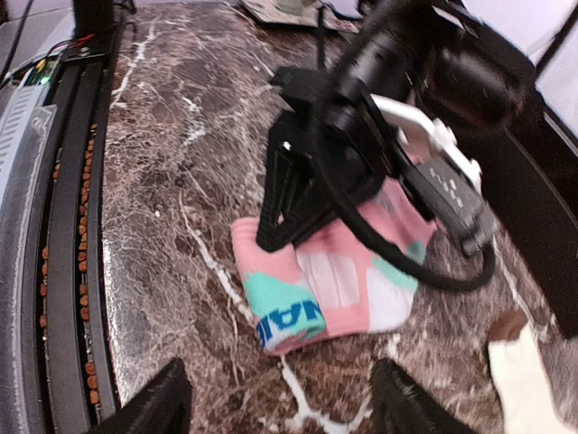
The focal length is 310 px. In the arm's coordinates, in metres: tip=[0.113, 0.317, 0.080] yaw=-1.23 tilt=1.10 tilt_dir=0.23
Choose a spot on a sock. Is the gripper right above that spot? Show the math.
Sock: at (518, 374)
Spot straight below the gripper: (252, 391)
Offset right in the picture ≈ 0.211 m
Offset up in the picture ≈ -0.009 m, ignoring height (the point only appears above the landing spot because of the viewpoint)
Picture right, in the arm's axes = (cos(yaw), sin(yaw)) = (cos(-1.23), sin(-1.23)) = (0.334, -0.942)
Picture up, in the arm's axes = (-sin(yaw), cos(yaw)) = (0.942, 0.334)
Move = offset right × picture right + offset up × picture up = 0.211 × (0.334, -0.942) + (-0.009) × (0.942, 0.334) = (0.062, -0.202) m
Target = tip + move = (0.113, 0.317) + (0.062, -0.202) = (0.175, 0.115) m
Distance to move = √(0.062² + (-0.202)²) = 0.211 m
Lined up (within 0.02 m)? 0.211 ≥ 0.02, so no
